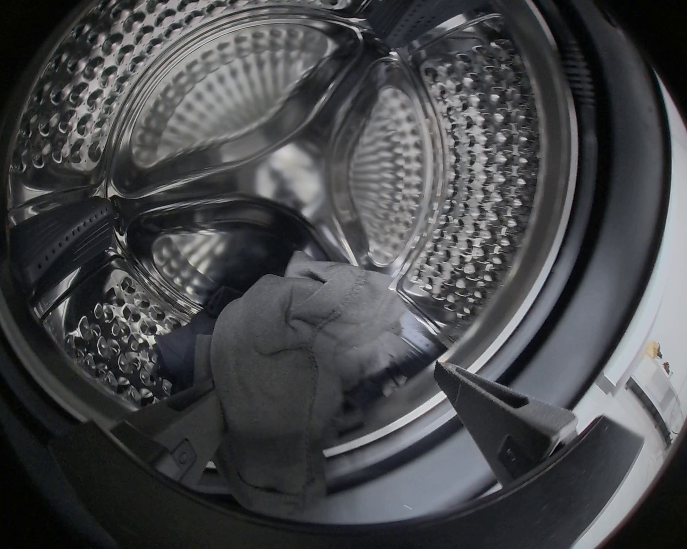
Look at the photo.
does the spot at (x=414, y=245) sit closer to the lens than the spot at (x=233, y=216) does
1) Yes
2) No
2) No
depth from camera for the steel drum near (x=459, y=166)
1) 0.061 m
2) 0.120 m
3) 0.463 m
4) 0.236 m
4) 0.236 m
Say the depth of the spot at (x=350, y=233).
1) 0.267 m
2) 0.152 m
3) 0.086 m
1) 0.267 m
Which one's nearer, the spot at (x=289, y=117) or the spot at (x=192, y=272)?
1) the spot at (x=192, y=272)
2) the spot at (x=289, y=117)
2) the spot at (x=289, y=117)
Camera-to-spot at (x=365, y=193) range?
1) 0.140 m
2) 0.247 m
2) 0.247 m
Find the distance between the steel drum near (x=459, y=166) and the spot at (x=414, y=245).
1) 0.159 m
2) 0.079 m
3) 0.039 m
1) 0.159 m
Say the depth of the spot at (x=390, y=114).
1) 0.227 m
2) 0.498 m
1) 0.227 m
